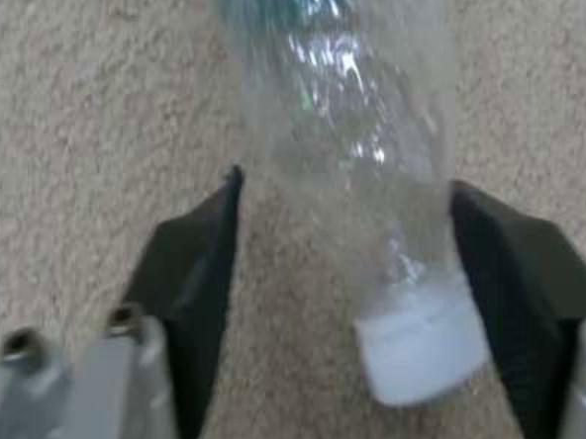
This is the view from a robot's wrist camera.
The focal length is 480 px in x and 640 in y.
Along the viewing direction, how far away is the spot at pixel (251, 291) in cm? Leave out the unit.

15.1

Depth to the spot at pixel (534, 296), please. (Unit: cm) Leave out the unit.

8.7

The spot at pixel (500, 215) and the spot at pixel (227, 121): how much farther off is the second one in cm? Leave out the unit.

5.3

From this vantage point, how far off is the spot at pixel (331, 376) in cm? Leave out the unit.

14.9

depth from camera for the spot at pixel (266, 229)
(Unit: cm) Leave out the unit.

15.6

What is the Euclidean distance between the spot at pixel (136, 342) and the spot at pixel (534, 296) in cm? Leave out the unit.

7.0

